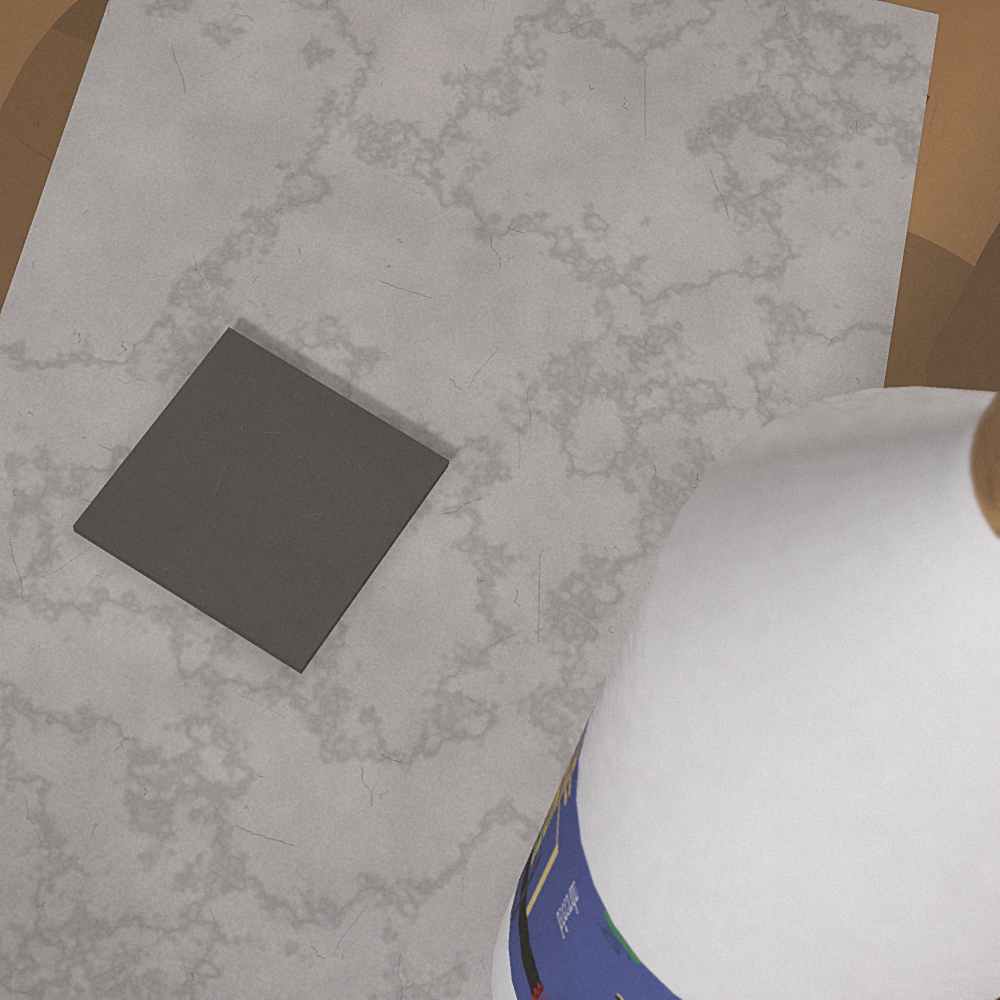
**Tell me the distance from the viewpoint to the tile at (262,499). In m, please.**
Around 0.574 m.

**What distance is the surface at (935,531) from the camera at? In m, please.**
Around 0.276 m.

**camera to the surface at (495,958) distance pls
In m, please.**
Around 0.528 m.

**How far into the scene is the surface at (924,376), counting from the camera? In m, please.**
Around 0.613 m.

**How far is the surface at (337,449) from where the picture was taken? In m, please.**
Around 0.582 m.

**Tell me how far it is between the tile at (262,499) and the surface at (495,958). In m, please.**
Around 0.132 m.

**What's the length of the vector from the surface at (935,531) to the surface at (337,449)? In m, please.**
Around 0.321 m.

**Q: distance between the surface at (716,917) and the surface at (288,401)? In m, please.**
Around 0.279 m.

